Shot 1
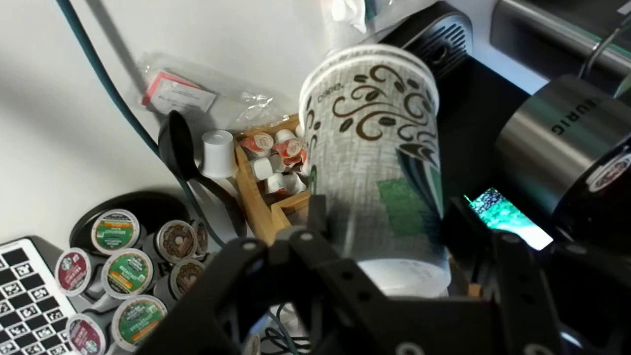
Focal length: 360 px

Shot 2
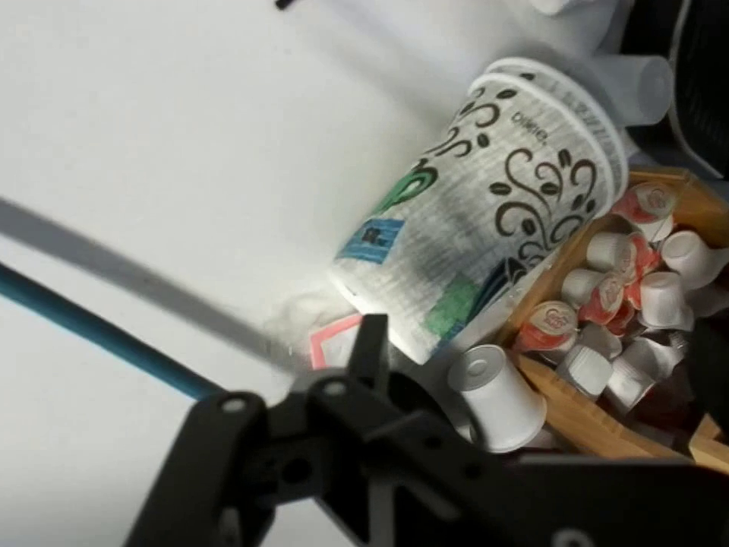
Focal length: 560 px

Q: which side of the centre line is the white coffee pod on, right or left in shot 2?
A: right
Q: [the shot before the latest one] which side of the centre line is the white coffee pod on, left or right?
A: left
